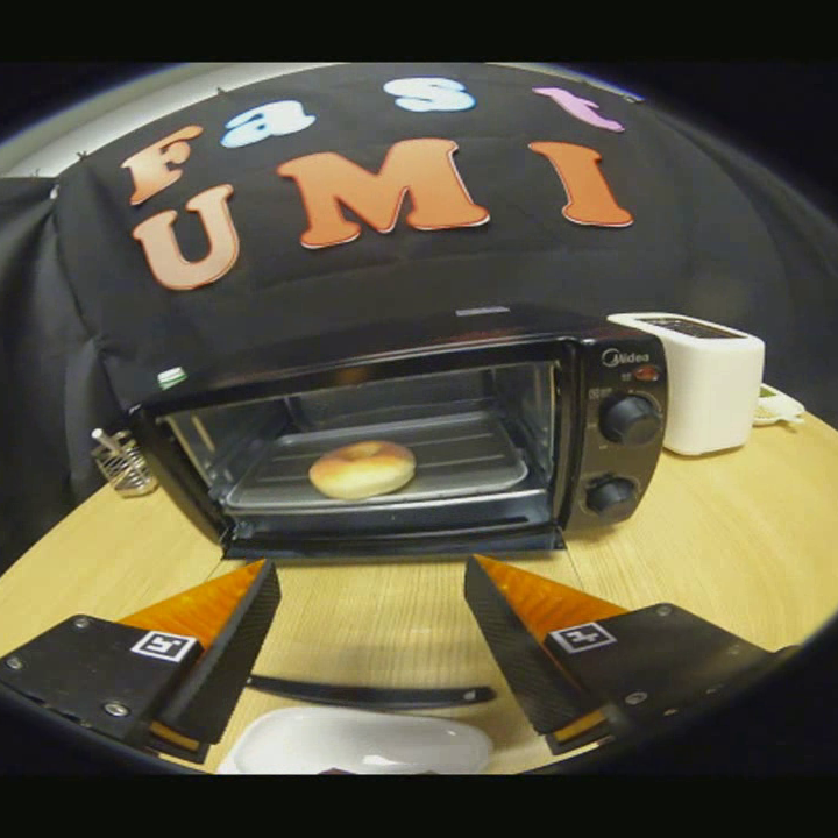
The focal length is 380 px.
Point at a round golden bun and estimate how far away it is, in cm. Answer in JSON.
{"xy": [362, 469], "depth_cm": 26.5}
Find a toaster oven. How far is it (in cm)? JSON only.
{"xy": [416, 437], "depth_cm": 36.0}
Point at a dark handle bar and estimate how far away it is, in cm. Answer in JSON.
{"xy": [370, 695], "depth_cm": 18.1}
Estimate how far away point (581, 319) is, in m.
0.24
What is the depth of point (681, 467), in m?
0.29
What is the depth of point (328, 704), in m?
0.18
